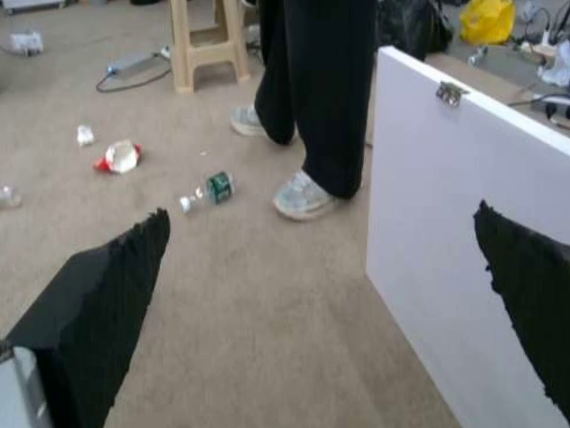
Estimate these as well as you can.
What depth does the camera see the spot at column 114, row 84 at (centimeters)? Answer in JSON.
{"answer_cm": 203.1}
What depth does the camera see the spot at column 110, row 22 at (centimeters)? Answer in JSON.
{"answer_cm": 335.2}
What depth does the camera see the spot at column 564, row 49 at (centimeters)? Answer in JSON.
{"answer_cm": 171.5}
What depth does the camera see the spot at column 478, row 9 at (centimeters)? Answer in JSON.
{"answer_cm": 229.4}
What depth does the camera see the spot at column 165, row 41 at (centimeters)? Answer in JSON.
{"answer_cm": 271.6}
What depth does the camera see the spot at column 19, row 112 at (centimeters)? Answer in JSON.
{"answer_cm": 180.2}
